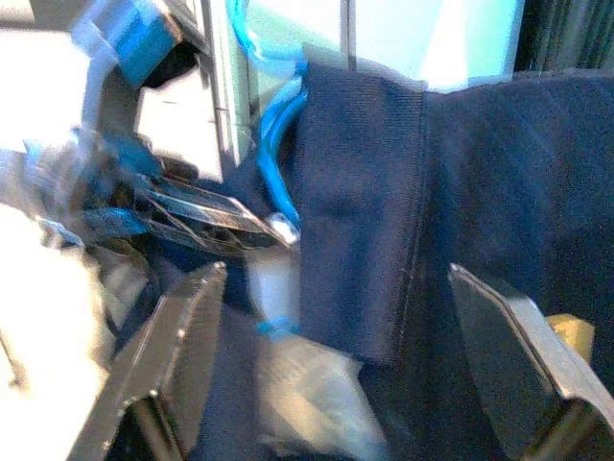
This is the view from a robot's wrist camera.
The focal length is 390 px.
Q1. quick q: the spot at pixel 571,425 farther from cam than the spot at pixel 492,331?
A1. No.

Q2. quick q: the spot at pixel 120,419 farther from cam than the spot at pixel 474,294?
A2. No.

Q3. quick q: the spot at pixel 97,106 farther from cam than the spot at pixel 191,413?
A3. Yes.

